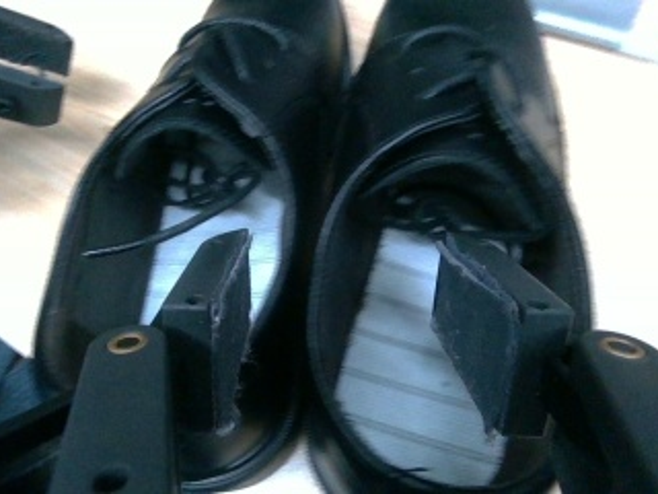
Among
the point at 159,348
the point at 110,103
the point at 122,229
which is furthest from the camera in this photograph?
the point at 110,103

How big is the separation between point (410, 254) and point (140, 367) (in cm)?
16.8

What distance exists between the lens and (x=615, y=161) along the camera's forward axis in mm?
234

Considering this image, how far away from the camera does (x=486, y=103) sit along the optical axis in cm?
15.3

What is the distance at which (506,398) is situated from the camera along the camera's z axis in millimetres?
77

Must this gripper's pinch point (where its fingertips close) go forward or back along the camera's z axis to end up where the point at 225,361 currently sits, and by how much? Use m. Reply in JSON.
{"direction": "back", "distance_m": 0.033}

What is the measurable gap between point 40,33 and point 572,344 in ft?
0.824

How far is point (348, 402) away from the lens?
0.633 feet

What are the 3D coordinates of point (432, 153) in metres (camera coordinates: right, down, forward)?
(0.034, -0.031, 0.152)

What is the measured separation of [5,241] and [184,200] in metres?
0.115

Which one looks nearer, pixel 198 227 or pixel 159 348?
pixel 159 348

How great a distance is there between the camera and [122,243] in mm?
192

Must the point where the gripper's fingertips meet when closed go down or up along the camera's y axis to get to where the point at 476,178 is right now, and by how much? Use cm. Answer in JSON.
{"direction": "up", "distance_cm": 3.0}

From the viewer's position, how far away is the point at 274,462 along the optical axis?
173 mm

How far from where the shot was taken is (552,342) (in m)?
0.073

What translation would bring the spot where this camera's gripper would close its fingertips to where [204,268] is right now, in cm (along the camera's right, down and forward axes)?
(-2.5, -0.2, -2.9)

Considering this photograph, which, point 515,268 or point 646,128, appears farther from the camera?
point 646,128

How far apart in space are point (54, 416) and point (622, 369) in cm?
8.1

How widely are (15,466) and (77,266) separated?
132mm

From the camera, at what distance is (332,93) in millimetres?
217

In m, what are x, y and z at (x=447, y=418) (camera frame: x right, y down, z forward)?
(0.048, 0.071, 0.188)

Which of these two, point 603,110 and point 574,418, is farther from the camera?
point 603,110

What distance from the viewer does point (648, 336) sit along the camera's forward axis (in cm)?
20.0

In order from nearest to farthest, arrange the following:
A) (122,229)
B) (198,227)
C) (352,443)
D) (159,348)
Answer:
(159,348) < (352,443) < (122,229) < (198,227)

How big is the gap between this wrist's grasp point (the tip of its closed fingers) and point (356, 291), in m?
0.085

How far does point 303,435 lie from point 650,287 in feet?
0.547

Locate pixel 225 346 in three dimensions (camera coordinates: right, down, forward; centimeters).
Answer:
(-1.9, 1.8, 8.0)
